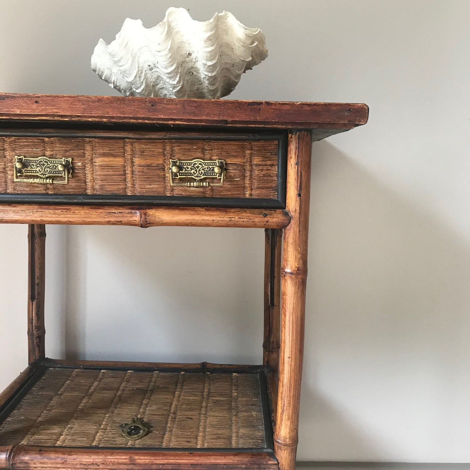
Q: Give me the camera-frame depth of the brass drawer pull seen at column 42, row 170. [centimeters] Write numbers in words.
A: ninety-one centimetres
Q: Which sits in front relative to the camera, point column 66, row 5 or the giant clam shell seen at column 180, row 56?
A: the giant clam shell seen at column 180, row 56
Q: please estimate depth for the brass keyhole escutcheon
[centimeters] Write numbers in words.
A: one hundred one centimetres
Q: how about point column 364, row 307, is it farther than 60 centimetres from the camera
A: yes
